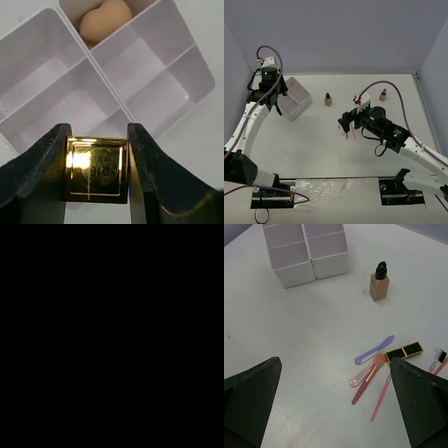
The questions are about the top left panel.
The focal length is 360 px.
depth check: the white box located at (45, 13) vs the point at (40, 117), which is farther
The point at (40, 117).
From the white box located at (45, 13), how far is the point at (167, 126)? Measure in m.
0.192 metres.
The point at (69, 82) — depth? Measure in m.
0.340 metres.
